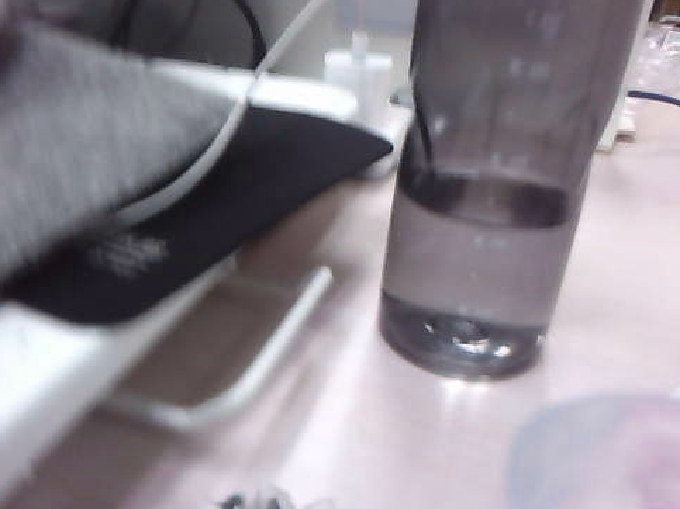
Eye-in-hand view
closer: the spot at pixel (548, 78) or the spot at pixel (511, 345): spot at pixel (548, 78)
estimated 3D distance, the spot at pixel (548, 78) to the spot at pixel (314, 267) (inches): 6.2
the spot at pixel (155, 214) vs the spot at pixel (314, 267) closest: spot at pixel (155, 214)
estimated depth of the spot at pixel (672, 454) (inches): 8.5
